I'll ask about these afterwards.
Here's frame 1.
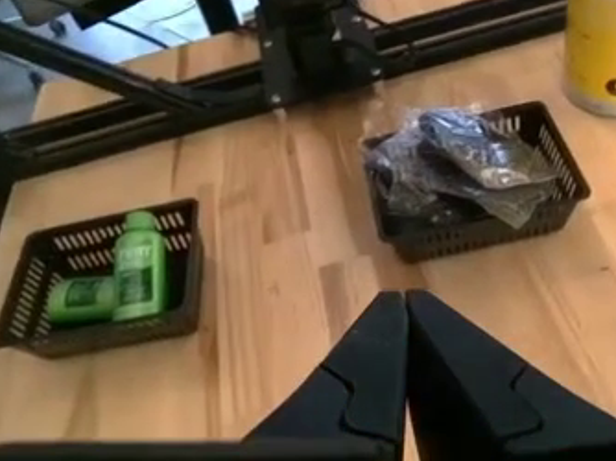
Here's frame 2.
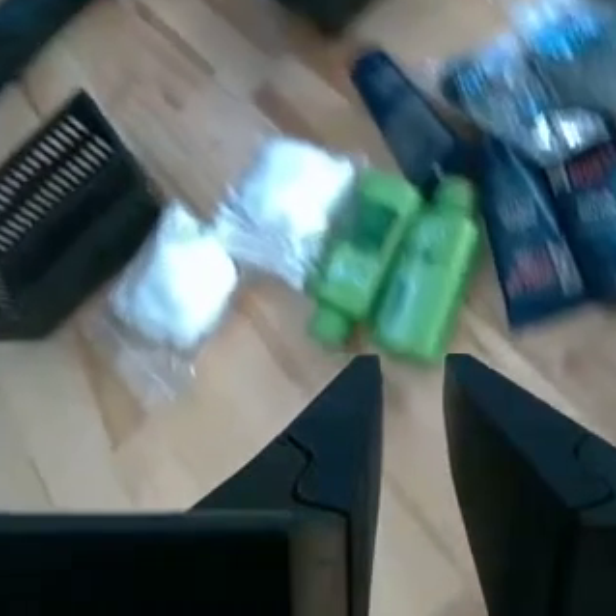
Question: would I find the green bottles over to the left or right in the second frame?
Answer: right

